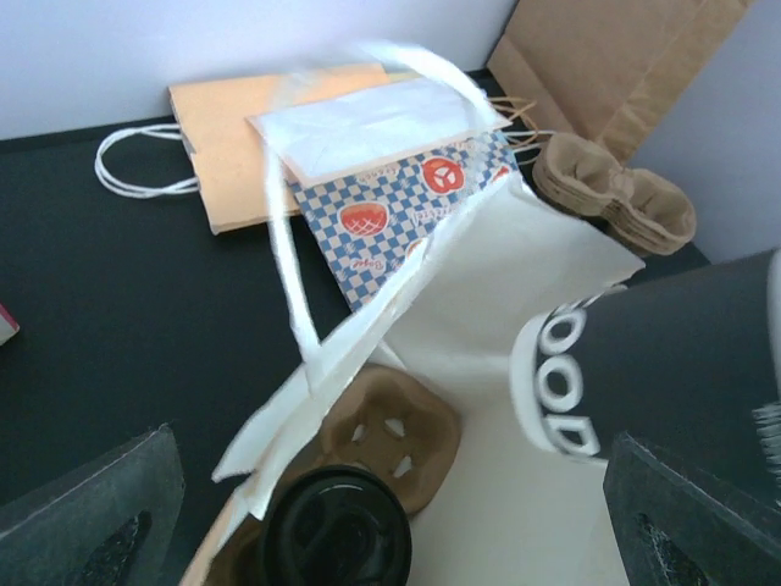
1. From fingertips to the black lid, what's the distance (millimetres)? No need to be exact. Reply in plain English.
The black lid lies roughly 196 mm from the fingertips.
